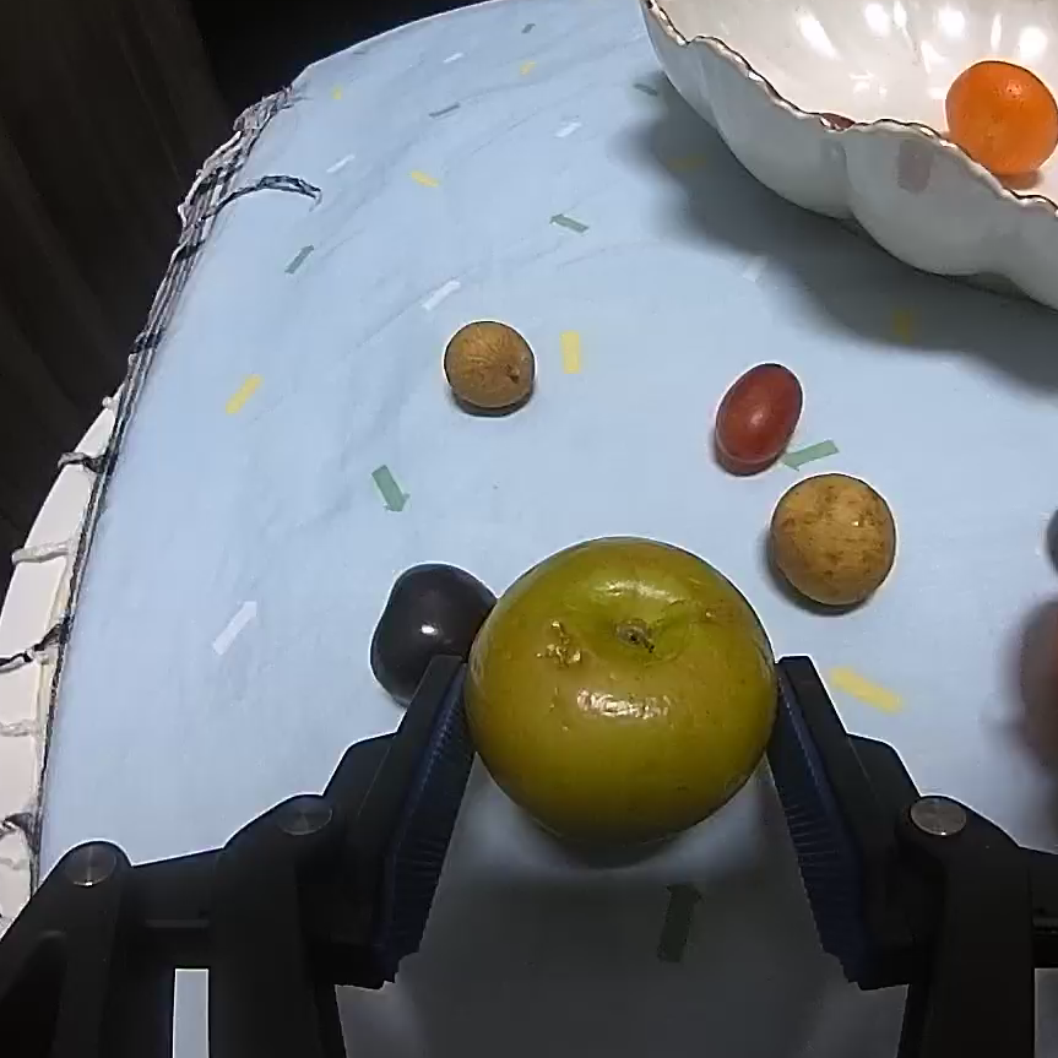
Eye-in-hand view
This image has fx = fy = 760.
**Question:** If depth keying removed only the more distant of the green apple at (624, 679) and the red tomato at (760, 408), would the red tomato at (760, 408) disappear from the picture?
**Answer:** Yes

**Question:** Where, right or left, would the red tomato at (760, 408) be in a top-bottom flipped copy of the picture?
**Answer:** Right

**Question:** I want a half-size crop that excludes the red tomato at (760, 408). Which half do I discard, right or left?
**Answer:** Right

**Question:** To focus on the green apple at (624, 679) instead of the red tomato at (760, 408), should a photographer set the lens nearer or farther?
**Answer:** Nearer

